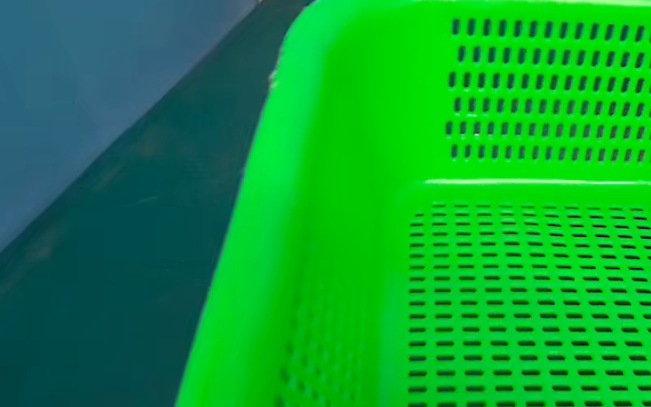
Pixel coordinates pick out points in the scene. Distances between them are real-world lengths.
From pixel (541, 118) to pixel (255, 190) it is 15.3 centimetres.
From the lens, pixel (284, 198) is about 15.4 centimetres away.
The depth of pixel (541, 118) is 24.7 centimetres.
